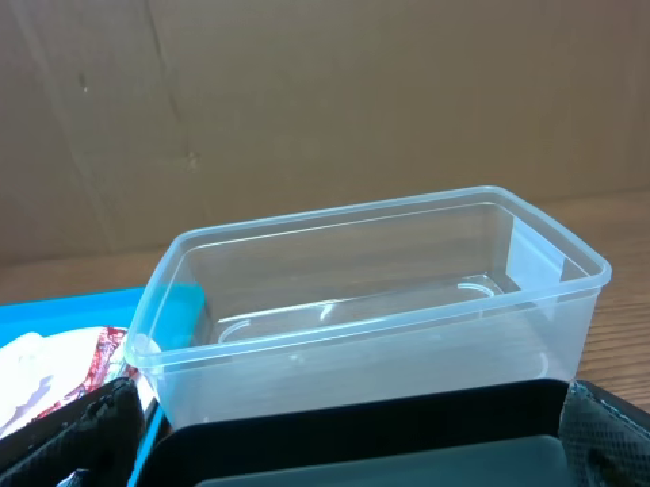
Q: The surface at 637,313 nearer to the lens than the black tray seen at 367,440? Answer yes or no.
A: No
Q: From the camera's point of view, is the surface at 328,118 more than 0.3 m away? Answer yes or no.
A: Yes
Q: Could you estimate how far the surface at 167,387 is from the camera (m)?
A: Roughly 0.271 m
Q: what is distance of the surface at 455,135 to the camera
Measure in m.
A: Roughly 0.576 m
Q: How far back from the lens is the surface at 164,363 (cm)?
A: Roughly 26.2 cm
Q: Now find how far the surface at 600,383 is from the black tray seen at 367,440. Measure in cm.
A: Roughly 18.0 cm
